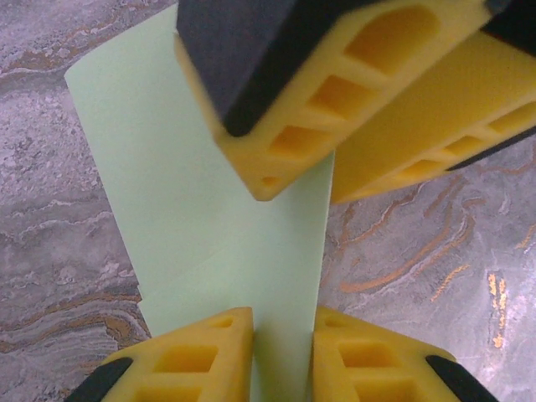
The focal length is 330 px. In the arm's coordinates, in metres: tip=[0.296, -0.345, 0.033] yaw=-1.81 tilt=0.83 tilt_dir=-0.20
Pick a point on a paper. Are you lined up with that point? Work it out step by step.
Paper: at (213, 250)
Where the gripper would land if lowered straight down: (276, 325)
Error right in the picture: about -0.022 m
Error up in the picture: about 0.024 m
Picture right, in the arm's axes = (cos(yaw), sin(yaw)) = (cos(-1.81), sin(-1.81)) = (-0.237, -0.972)
Picture up, in the arm's axes = (-sin(yaw), cos(yaw)) = (0.972, -0.237)
Move = error right * picture right + error up * picture up = -0.022 * (-0.237, -0.972) + 0.024 * (0.972, -0.237) = (0.029, 0.016) m
Target = tip + move = (0.296, -0.345) + (0.029, 0.016) = (0.325, -0.329) m
Length of the move = sqrt(0.029^2 + 0.016^2) = 0.033 m
Lined up (within 0.02 m)? 0.033 >= 0.02, so no
